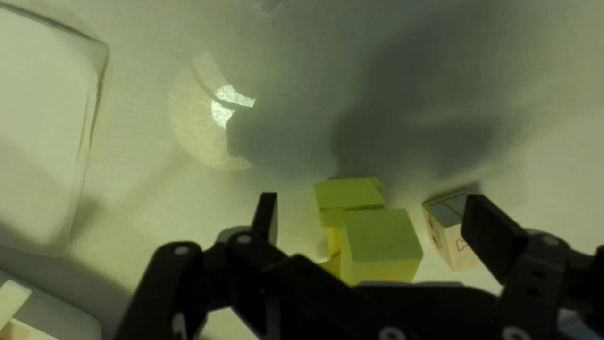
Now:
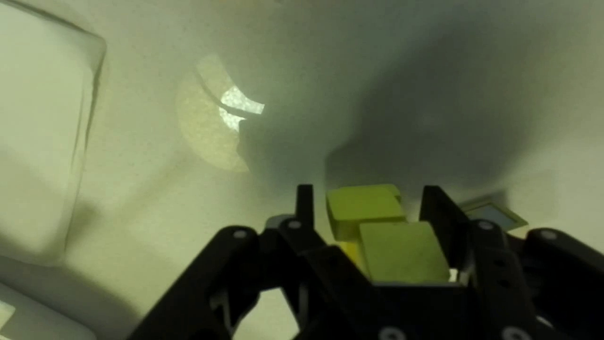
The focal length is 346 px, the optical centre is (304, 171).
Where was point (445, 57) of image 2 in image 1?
[420, 59]
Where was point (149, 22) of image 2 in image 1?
[149, 28]
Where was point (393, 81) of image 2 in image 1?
[374, 81]
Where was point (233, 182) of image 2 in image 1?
[228, 176]
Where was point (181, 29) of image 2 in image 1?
[179, 35]
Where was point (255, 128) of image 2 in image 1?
[248, 123]
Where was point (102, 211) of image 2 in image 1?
[105, 205]
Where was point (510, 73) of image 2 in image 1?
[480, 73]
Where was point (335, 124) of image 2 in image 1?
[322, 121]
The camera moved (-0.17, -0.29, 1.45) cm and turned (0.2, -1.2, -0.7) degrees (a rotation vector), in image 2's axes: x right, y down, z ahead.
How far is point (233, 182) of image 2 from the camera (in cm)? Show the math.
In image 1: (228, 176)
Lens distortion: small
Without the rotation = (228, 176) rotated by (-0.2, 1.2, 0.7) degrees = (235, 176)
Parallax in y = 176 - 182 = -6 px, too small to triangulate
Depth ≈ 17.7 cm
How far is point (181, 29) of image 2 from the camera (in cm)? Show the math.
In image 1: (179, 35)
Lens distortion: small
Without the rotation = (179, 35) rotated by (-0.2, 1.2, 0.7) degrees = (189, 36)
Parallax in x = 189 - 181 = 8 px, too small to triangulate
Depth ≈ 14.9 cm
